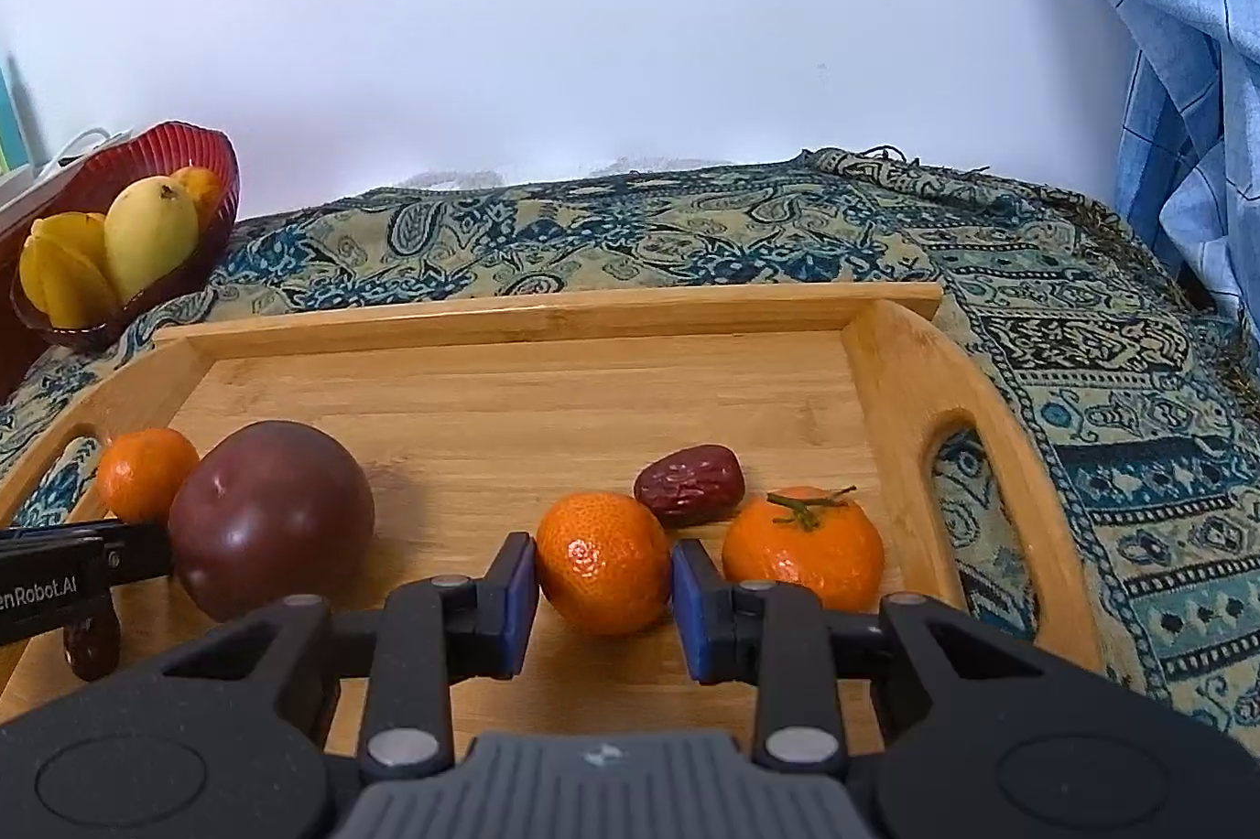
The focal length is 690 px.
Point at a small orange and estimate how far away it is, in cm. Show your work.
Location: (601, 548)
Edges: (599, 492), (608, 634)
Apparent span = √((608 - 599)² + (634 - 492)²) = 142 px
Physical span ≈ 3.0 cm
Depth = focal length · physical span / apparent span = 690 · 3.0 / 142 = 14.6 cm
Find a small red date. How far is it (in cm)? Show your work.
Location: (692, 487)
Edges: (679, 450), (697, 523)
Apparent span = √((697 - 679)² + (523 - 450)²) = 75 px
Physical span ≈ 2.1 cm
Depth = focal length · physical span / apparent span = 690 · 2.1 / 75 = 19.3 cm
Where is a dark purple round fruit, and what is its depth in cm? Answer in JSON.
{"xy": [275, 515], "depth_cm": 16.1}
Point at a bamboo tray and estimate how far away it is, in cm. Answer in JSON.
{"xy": [473, 412], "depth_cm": 24.9}
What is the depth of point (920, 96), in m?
0.50
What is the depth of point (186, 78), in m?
0.55
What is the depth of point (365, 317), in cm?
28.6
